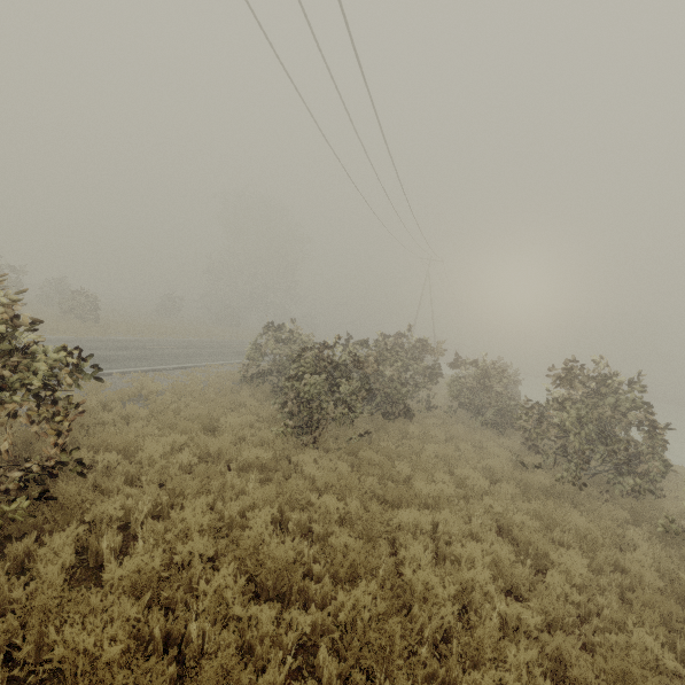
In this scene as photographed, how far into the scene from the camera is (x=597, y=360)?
1042 cm

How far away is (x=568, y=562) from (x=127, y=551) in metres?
6.70

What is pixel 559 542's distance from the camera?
287 inches

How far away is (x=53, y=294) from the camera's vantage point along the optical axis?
31.0 m

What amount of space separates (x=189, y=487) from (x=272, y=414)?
16.0 ft

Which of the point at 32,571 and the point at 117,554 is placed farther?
the point at 117,554

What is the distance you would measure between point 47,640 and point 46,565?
1435 millimetres

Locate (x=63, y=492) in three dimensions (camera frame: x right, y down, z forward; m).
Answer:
(-3.90, 2.10, 5.20)

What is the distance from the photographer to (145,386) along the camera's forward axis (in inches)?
481

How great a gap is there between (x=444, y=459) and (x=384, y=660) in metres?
7.64

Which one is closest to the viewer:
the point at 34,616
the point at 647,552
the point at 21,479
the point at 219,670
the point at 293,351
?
the point at 219,670

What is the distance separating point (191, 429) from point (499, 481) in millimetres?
8332

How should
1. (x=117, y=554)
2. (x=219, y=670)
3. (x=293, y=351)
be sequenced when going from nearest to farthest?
(x=219, y=670) < (x=117, y=554) < (x=293, y=351)

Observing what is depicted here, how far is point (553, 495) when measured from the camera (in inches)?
377

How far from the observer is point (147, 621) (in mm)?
3956

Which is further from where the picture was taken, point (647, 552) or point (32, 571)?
point (647, 552)

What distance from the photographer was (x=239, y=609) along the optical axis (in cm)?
408

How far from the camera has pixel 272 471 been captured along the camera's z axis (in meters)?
8.03

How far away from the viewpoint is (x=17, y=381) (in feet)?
16.5

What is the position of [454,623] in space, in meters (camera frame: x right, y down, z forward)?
(1.44, 3.59, 4.76)

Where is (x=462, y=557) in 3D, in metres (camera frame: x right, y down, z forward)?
(1.86, 3.31, 5.72)

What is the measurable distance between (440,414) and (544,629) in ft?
33.3

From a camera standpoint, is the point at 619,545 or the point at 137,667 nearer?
the point at 137,667
